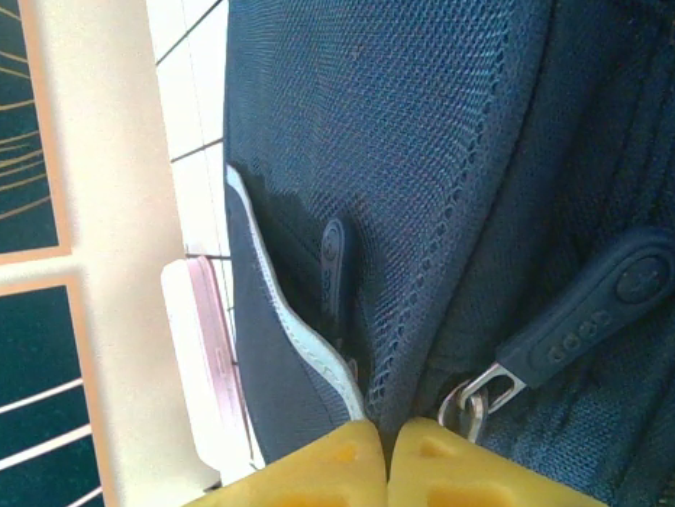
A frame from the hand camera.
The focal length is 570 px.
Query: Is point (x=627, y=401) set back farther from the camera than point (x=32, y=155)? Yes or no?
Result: no
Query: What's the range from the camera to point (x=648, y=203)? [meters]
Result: 0.092
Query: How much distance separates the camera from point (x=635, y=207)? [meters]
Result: 0.093
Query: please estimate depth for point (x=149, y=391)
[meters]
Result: 0.672
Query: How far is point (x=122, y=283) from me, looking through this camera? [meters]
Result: 0.654
